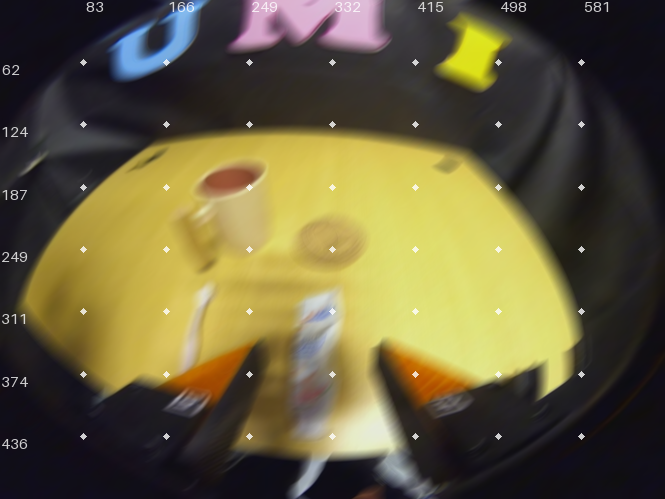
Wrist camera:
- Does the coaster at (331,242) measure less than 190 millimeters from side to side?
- yes
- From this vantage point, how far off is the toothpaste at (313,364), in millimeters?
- 156 millimeters
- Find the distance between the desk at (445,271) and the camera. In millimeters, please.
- 263 millimeters
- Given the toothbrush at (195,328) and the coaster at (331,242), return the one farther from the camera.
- the coaster
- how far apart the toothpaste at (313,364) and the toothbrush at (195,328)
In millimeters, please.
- 131 millimeters
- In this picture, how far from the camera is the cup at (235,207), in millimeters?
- 217 millimeters
